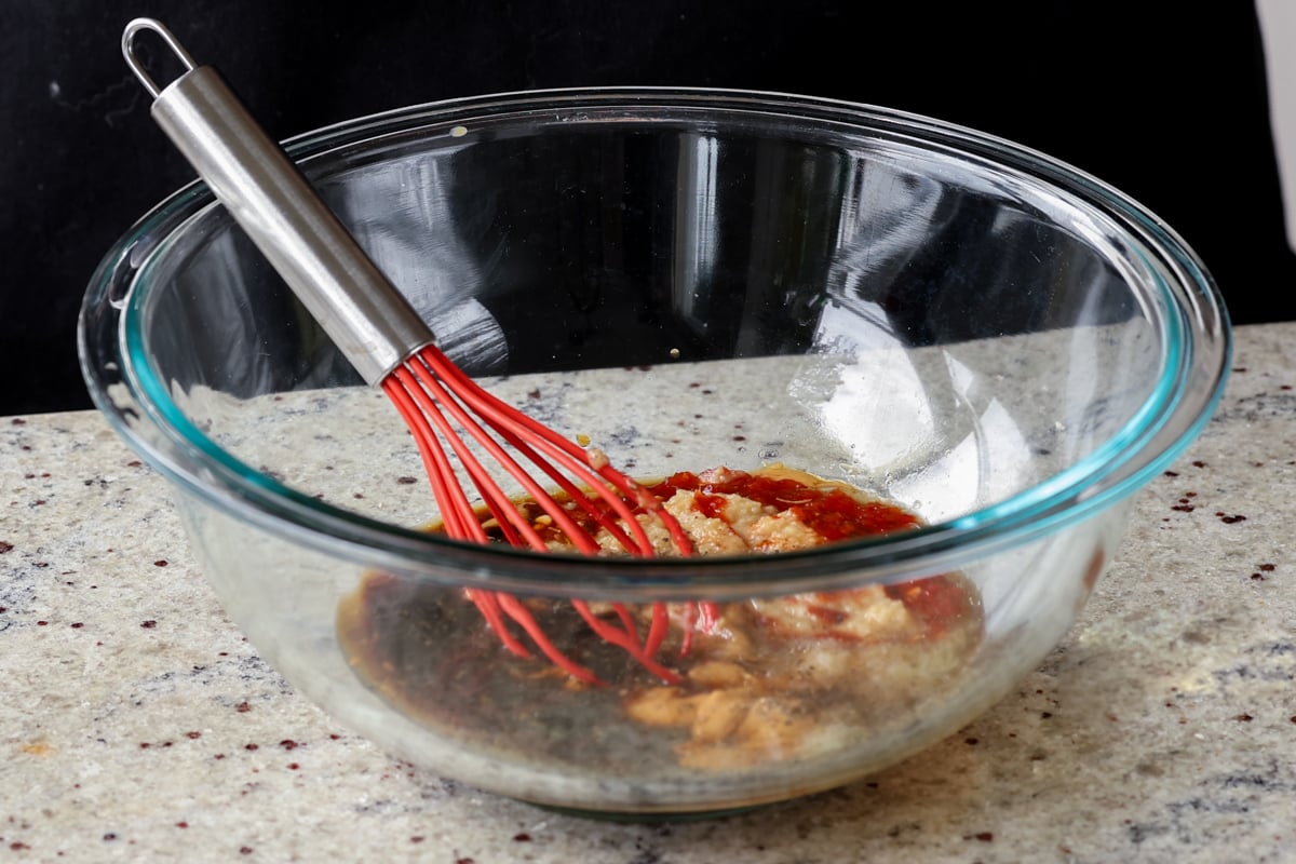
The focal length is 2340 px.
Please determine how far apart the spot at pixel (22,543) and the whisk at (413,365) are.
Approximately 5.7 inches
Please determine how far apart the spot at pixel (468,77) and the spot at pixel (104,688) are.
Approximately 11.8 inches
At what distance from the camera does the spot at pixel (232,539) appear?
Approximately 19.8 inches
